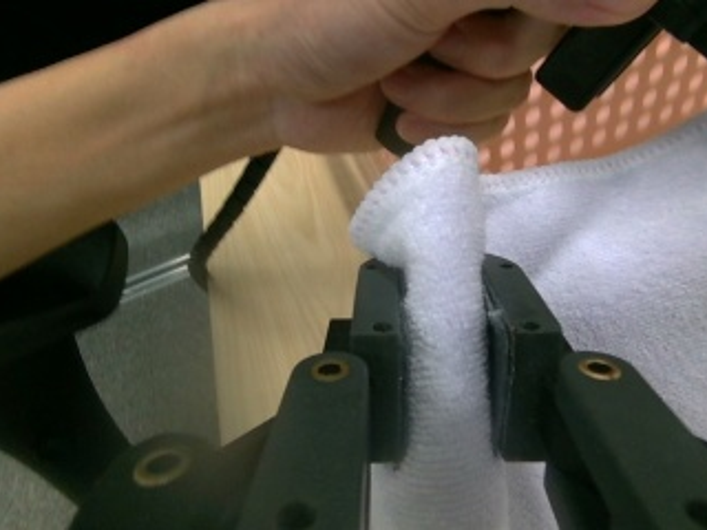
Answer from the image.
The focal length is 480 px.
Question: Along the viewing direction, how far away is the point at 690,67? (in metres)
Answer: 0.25

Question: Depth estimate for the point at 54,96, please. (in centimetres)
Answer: 18

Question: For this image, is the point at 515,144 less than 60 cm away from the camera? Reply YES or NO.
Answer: YES

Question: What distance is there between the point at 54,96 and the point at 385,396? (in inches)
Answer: 7

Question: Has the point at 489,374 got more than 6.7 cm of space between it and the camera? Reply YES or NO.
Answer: YES

